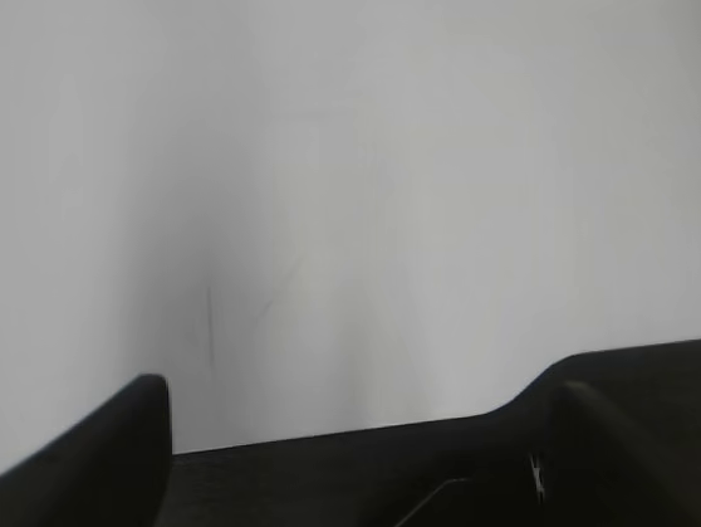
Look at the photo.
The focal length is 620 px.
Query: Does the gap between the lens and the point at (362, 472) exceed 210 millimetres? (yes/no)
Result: yes
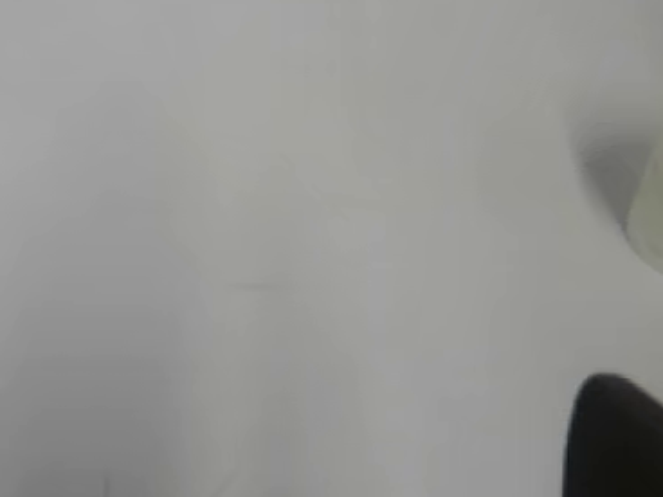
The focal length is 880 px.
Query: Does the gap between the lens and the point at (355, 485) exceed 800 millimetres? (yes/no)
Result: no
